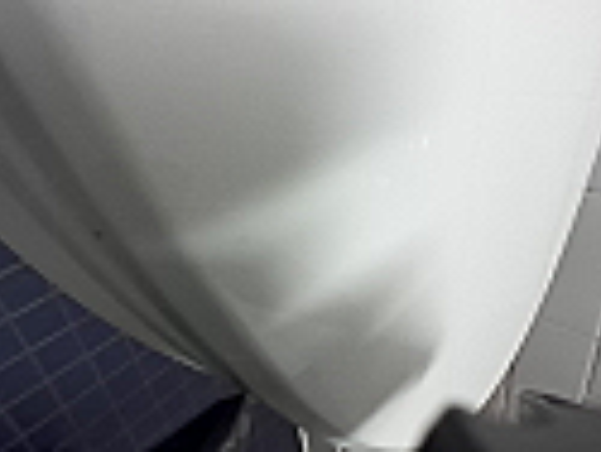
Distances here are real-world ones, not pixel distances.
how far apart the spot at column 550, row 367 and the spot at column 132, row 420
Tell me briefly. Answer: 586 mm or so.
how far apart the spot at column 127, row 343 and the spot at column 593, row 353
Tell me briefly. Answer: 589 mm or so.
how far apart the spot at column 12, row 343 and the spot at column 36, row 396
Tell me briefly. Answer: 83 mm or so.
